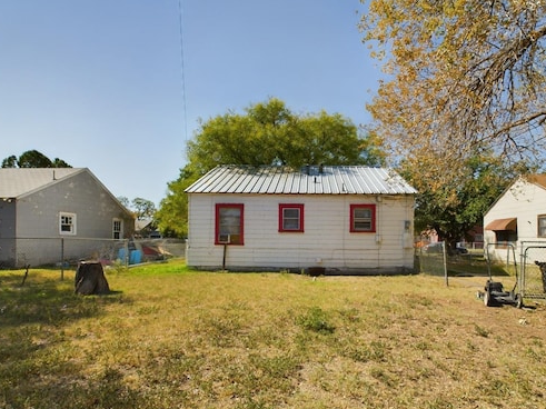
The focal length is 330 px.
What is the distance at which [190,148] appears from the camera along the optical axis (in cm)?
2343

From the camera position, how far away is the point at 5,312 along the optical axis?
682cm

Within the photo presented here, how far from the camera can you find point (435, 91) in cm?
645

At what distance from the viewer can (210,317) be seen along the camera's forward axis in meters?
6.17

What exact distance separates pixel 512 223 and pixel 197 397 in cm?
2141

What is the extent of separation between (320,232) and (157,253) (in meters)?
10.8

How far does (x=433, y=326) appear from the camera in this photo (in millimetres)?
5498

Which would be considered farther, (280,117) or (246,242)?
(280,117)

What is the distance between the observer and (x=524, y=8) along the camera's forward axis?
16.0 feet

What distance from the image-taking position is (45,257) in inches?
642

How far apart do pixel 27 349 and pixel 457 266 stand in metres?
17.4

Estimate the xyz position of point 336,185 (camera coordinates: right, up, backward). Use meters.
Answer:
(2.74, 0.79, -13.88)

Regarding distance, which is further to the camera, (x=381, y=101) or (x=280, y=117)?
(x=280, y=117)

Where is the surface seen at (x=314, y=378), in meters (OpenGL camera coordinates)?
(0.47, -1.96, -3.53)

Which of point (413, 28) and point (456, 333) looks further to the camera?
point (413, 28)

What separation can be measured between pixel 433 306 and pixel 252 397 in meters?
5.45

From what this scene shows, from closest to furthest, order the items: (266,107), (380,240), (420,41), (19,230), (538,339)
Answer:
(538,339) → (420,41) → (380,240) → (19,230) → (266,107)

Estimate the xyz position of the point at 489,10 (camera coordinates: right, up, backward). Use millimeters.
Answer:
(3532, 3132, -5263)

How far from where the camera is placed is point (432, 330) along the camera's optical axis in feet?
17.2

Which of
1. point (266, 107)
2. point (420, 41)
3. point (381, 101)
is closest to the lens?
point (420, 41)

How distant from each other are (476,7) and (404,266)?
376 inches

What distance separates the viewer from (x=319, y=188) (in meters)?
13.6

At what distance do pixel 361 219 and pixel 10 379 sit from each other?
1138cm
